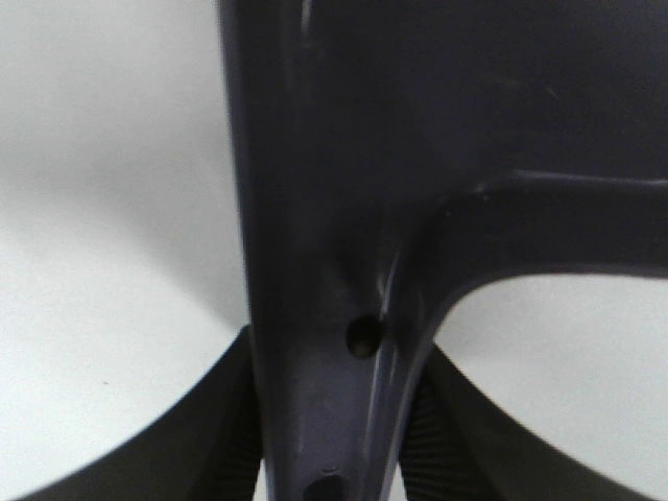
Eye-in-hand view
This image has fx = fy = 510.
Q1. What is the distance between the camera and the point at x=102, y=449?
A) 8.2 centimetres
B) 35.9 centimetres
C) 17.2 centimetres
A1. C

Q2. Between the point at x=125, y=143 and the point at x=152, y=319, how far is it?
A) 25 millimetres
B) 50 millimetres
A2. B

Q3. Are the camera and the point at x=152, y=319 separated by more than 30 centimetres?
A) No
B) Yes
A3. A

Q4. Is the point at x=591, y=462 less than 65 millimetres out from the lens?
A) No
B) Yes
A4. A

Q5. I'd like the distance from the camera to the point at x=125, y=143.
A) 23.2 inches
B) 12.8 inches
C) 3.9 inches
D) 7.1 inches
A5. C

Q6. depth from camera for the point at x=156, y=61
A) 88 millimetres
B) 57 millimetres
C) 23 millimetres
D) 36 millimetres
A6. A

